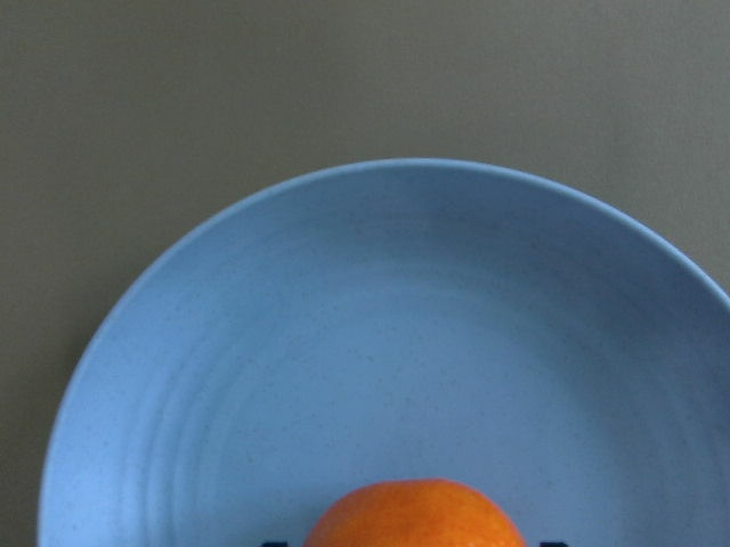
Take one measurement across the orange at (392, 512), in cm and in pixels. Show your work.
Physical size: about 5.2 cm
Endpoints: (324, 512), (504, 512)
Size in the image = 504 - 324 = 180 px
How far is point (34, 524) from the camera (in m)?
0.194
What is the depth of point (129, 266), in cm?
19.2
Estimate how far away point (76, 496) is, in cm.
16.5
